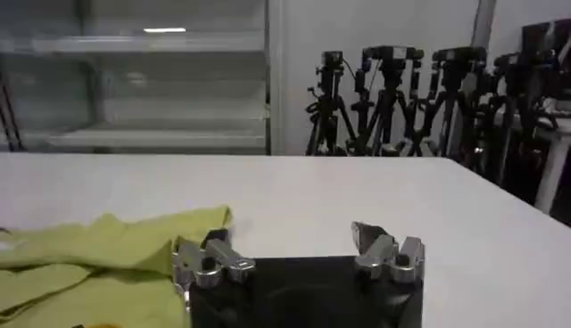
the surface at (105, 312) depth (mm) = 252
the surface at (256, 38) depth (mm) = 1095
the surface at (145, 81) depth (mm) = 1482
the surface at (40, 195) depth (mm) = 497
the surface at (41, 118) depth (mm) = 1191
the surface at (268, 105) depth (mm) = 1037
